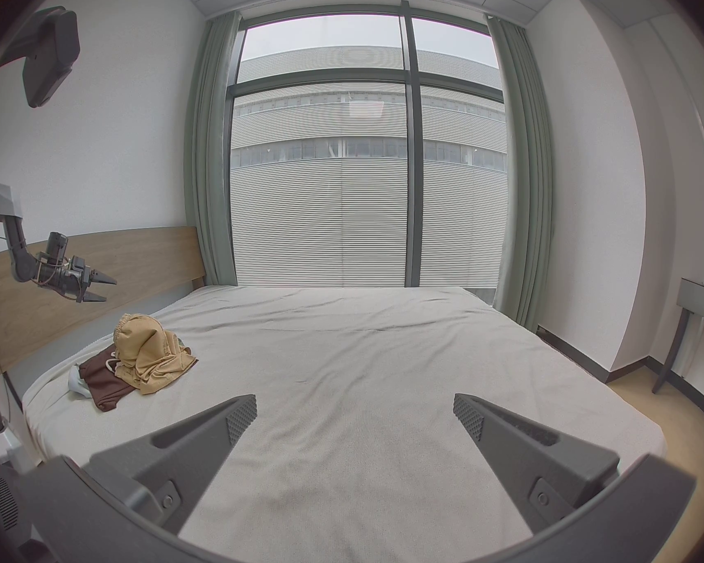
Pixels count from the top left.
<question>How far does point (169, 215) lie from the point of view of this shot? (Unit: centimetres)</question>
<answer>The camera is 120.3 cm from point (169, 215).</answer>
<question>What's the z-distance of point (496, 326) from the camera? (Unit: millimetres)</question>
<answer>Depth: 816 mm.</answer>
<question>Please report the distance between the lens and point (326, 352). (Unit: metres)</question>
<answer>Roughly 0.670 m.</answer>
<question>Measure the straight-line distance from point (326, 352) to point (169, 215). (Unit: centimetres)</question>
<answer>Roughly 151.4 cm in a straight line.</answer>
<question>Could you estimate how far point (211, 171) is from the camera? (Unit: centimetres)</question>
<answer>Around 126.2 cm.</answer>
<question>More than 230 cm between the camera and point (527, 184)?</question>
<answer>No</answer>
